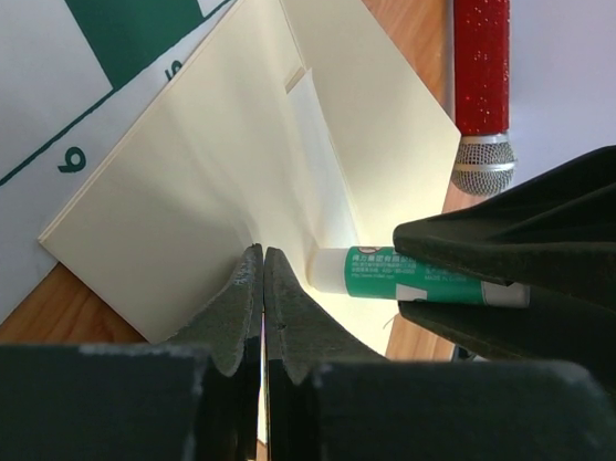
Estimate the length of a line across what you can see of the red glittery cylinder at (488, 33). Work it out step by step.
Real span ≈ 3.8 cm
Edges: (453, 33), (508, 33)
Span in the image = 508 − 453 = 55 px
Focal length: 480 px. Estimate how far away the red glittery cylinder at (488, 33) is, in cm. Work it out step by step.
Depth = focal length × real span ÷ span in the image = 480 × 3.8 ÷ 55 = 33.2 cm
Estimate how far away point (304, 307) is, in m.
0.096
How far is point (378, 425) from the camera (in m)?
0.031
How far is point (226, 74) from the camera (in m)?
0.136
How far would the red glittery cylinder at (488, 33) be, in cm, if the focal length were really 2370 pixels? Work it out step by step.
Depth = focal length × real span ÷ span in the image = 2370 × 3.8 ÷ 55 = 163.7 cm
